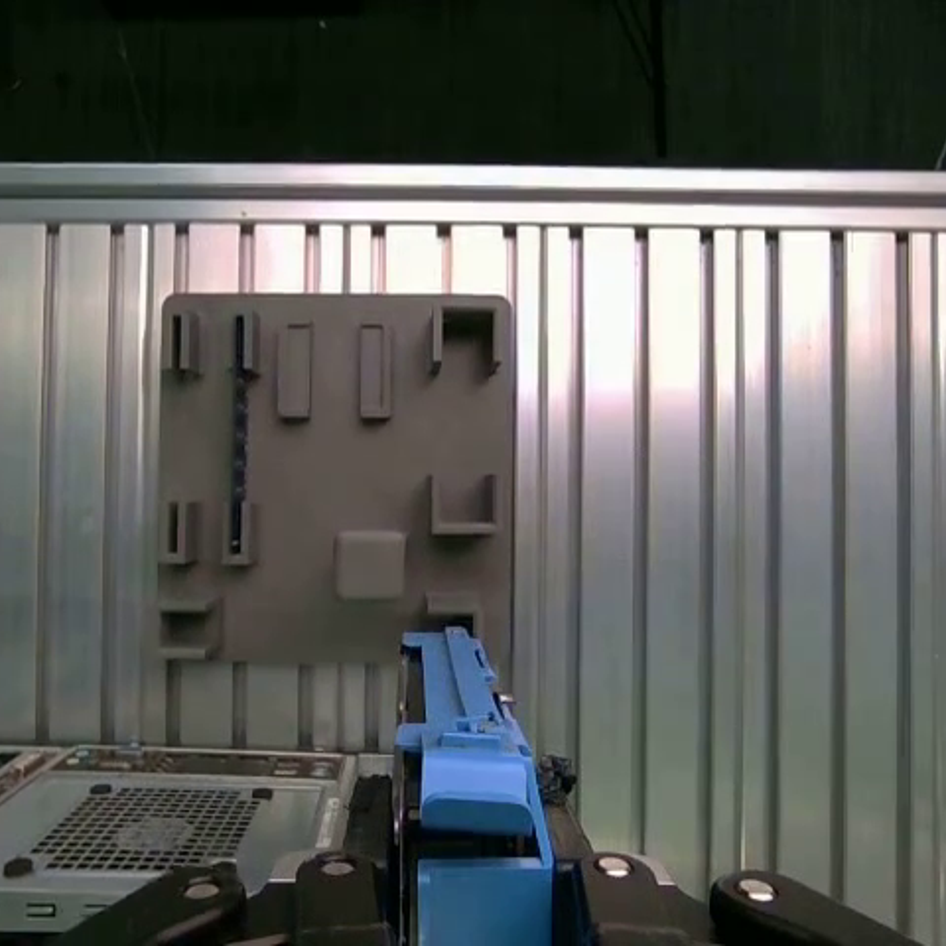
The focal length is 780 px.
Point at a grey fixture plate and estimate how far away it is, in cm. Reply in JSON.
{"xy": [336, 473], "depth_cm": 45.3}
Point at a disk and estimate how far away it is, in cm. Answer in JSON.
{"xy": [466, 787], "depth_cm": 12.2}
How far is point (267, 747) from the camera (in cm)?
46.0
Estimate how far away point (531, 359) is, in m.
0.47
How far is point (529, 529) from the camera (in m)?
0.46
